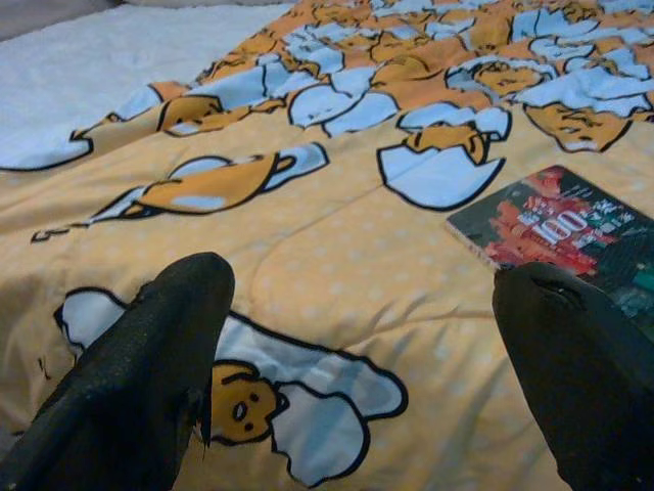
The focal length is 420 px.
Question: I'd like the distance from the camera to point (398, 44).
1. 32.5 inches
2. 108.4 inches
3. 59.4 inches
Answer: 1. 32.5 inches

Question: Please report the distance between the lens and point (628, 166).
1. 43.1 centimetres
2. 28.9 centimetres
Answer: 1. 43.1 centimetres

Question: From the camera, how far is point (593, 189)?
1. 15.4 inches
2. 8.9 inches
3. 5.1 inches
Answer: 1. 15.4 inches

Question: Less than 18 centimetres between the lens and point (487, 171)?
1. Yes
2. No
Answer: 2. No

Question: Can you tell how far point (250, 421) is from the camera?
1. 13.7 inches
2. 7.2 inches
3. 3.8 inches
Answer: 1. 13.7 inches

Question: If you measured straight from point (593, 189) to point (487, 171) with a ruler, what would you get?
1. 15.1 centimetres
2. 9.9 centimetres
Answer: 2. 9.9 centimetres

